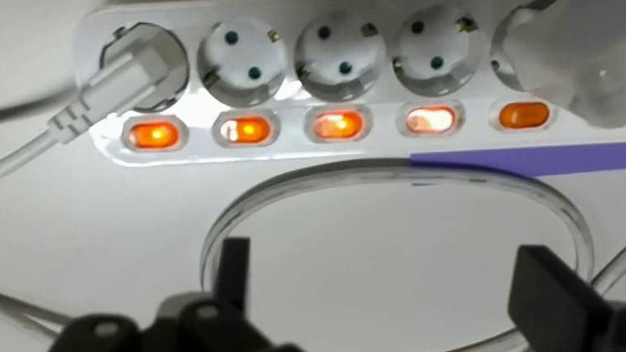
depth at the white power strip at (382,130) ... 0.283m
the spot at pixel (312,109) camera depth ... 0.277m
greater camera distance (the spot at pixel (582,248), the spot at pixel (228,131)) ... the spot at pixel (582,248)
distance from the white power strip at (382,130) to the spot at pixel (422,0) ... 0.059m
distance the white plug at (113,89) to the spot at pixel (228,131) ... 0.057m
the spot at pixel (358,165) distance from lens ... 0.327m
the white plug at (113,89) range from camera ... 0.244m
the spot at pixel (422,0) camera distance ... 0.258m
